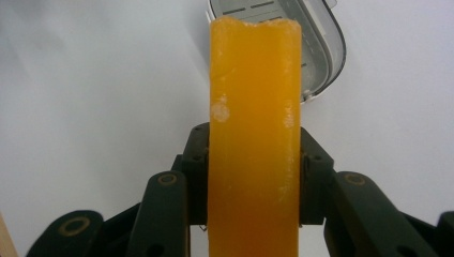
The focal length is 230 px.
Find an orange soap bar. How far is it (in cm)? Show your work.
Pixel: (256, 49)
Opposite edges: (210, 136), (299, 138)
Size in pixels = √((299 − 210)² + (138 − 136)²) = 89 px
True size ≈ 2.9 cm
Distance from the camera = focal length × true size ÷ size in pixels = 230 × 2.9 ÷ 89 = 7.5 cm
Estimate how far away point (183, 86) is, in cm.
23.0
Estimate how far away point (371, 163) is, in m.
0.226
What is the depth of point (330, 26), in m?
0.174
